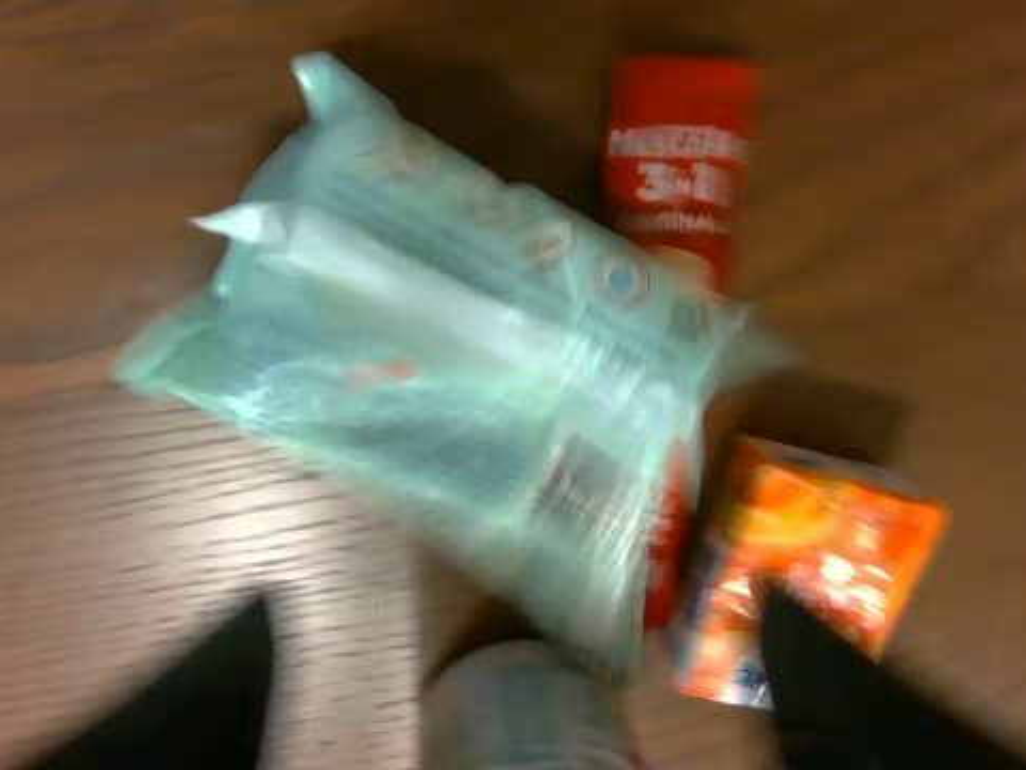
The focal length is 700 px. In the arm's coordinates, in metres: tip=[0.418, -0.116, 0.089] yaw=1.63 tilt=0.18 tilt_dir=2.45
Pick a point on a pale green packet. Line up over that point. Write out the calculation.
Pale green packet: at (445, 407)
Going straight down, the gripper lands at: (466, 449)
Error right in the image ~ -0.004 m
Error up in the image ~ 0.010 m
Image right, in the arm's axes = (cos(yaw), sin(yaw)) = (cos(1.63), sin(1.63)) = (-0.059, 0.998)
Image up, in the arm's axes = (-sin(yaw), cos(yaw)) = (-0.998, -0.059)
Move = error right * image right + error up * image up = -0.004 * (-0.059, 0.998) + 0.010 * (-0.998, -0.059) = (-0.010, -0.005) m
Target = tip + move = (0.418, -0.116) + (-0.010, -0.005) = (0.408, -0.121) m
Distance to move = sqrt((-0.010)**2 + (-0.005)**2) = 0.011 m
Lined up before moving (within 0.02 m)? 0.011 < 0.02, so yes
